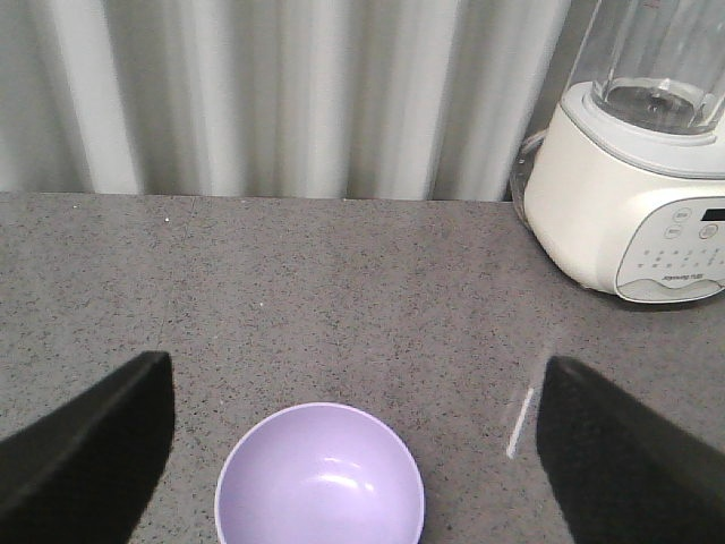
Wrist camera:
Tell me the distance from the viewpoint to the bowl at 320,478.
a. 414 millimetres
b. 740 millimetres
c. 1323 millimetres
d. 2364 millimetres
a
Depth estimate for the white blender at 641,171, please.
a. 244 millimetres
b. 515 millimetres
b
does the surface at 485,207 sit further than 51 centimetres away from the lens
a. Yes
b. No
a
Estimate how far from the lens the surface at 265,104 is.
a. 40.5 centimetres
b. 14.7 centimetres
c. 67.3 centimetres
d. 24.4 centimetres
c
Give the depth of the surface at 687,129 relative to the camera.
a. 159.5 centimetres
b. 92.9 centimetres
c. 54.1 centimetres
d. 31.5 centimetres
c
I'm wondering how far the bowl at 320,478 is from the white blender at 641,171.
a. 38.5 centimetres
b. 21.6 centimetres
a
